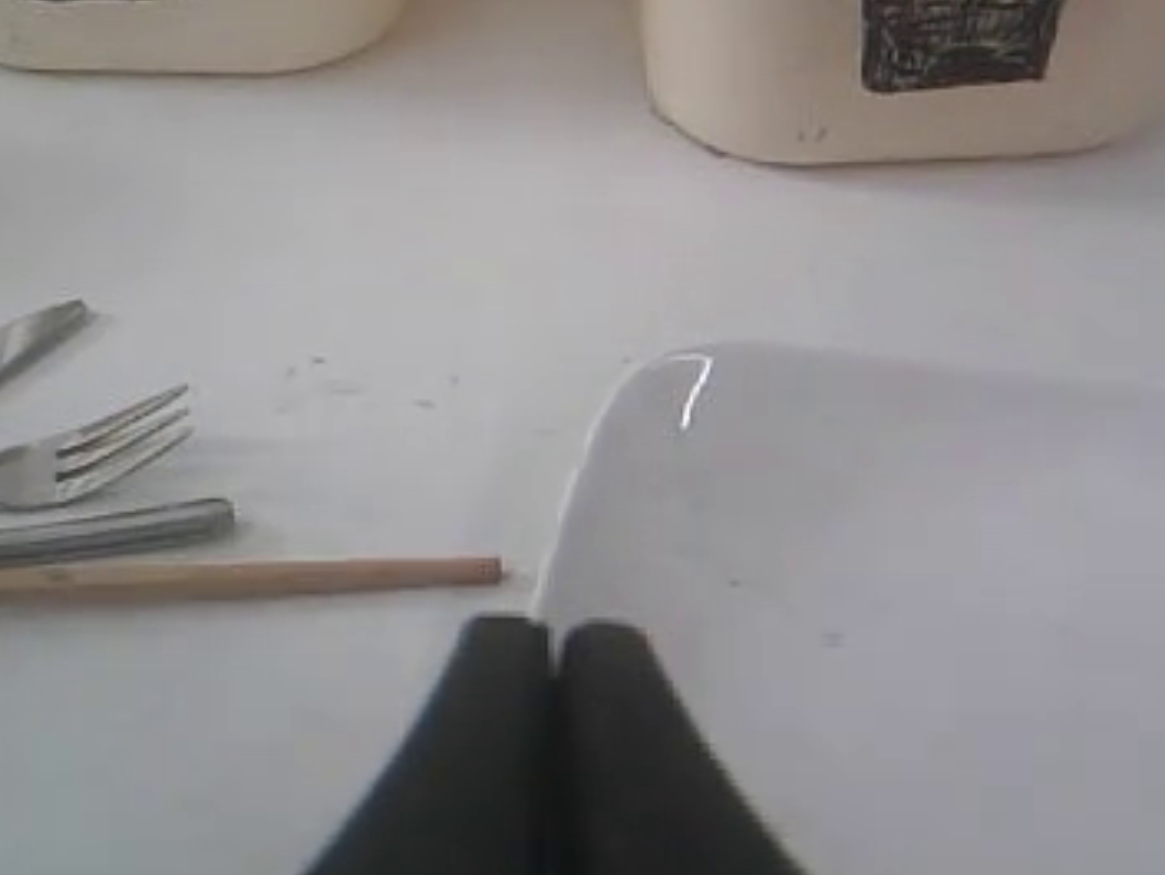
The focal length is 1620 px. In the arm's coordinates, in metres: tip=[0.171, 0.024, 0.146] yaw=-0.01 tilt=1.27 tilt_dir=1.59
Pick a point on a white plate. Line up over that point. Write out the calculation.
White plate: at (1087, 698)
Where the gripper would land: below the picture
Error right in the picture ≈ 0.097 m
Error up in the picture ≈ 0.135 m
Picture right, in the arm's axes = (cos(yaw), sin(yaw)) = (cos(-0.01), sin(-0.01)) = (1.000, -0.010)
Picture up, in the arm's axes = (-sin(yaw), cos(yaw)) = (0.010, 1.000)
Move = error right · picture right + error up · picture up = 0.097 · (1.000, -0.010) + 0.135 · (0.010, 1.000) = (0.098, 0.134) m
Goal = tip + move = (0.171, 0.024) + (0.098, 0.134) = (0.269, 0.158) m
Length of the move = √(0.098² + 0.134²) = 0.166 m
Already lined up (within 0.02 m)? 0.166 ≥ 0.02, so no
